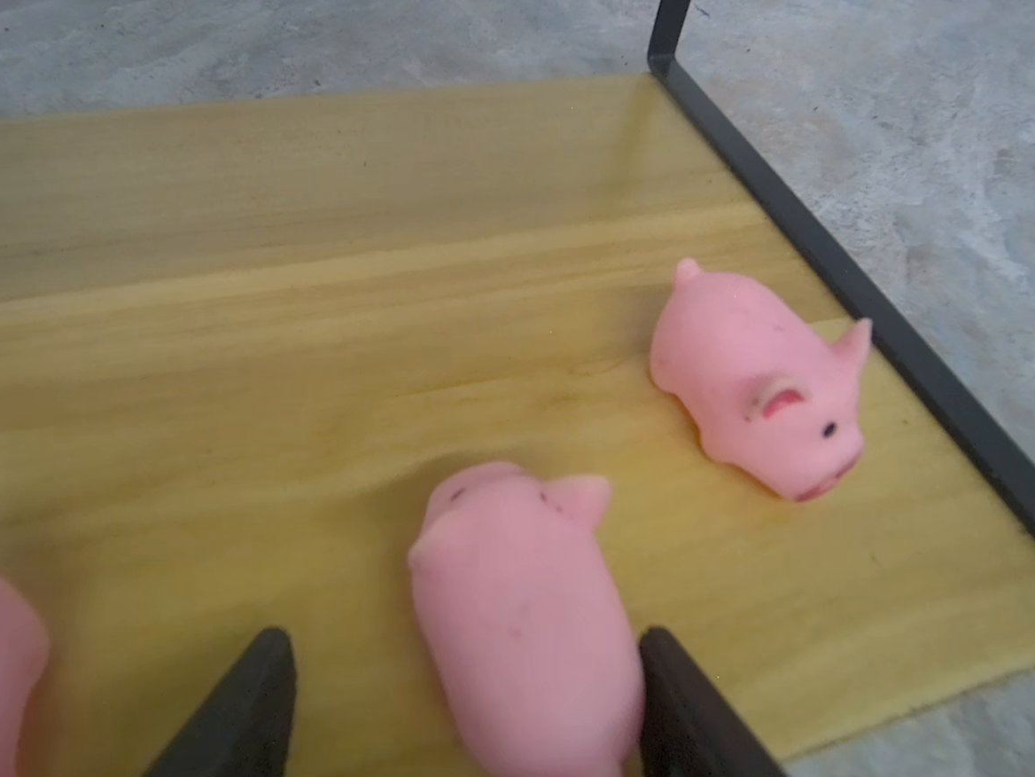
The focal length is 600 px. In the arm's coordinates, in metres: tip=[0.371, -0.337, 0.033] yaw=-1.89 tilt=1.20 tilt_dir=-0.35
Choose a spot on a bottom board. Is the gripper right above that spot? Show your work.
Bottom board: at (198, 288)
Going straight down, the gripper lands at: (461, 663)
Offset right in the picture: about -0.065 m
Offset up in the picture: about 0.081 m
Picture right, in the arm's axes = (cos(yaw), sin(yaw)) = (cos(-1.89), sin(-1.89)) = (-0.314, -0.949)
Picture up, in the arm's axes = (-sin(yaw), cos(yaw)) = (0.949, -0.314)
Move = offset right * picture right + offset up * picture up = -0.065 * (-0.314, -0.949) + 0.081 * (0.949, -0.314) = (0.097, 0.036) m
Target = tip + move = (0.371, -0.337) + (0.097, 0.036) = (0.468, -0.301) m
Distance to move = sqrt(0.097^2 + 0.036^2) = 0.103 m
Lined up (within 0.02 m)? 0.103 >= 0.02, so no
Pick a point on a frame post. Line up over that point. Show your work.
Frame post: at (772, 189)
Going straight down, the gripper lands at: (461, 663)
Offset right in the picture: about 0.101 m
Offset up in the picture: about 0.128 m
Picture right, in the arm's axes = (cos(yaw), sin(yaw)) = (cos(-1.89), sin(-1.89)) = (-0.314, -0.949)
Picture up, in the arm's axes = (-sin(yaw), cos(yaw)) = (0.949, -0.314)
Move = offset right * picture right + offset up * picture up = 0.101 * (-0.314, -0.949) + 0.128 * (0.949, -0.314) = (0.090, -0.136) m
Target = tip + move = (0.371, -0.337) + (0.090, -0.136) = (0.461, -0.473) m
Distance to move = sqrt(0.090^2 + (-0.136)^2) = 0.163 m
Already lined up (within 0.02 m)? 0.163 >= 0.02, so no
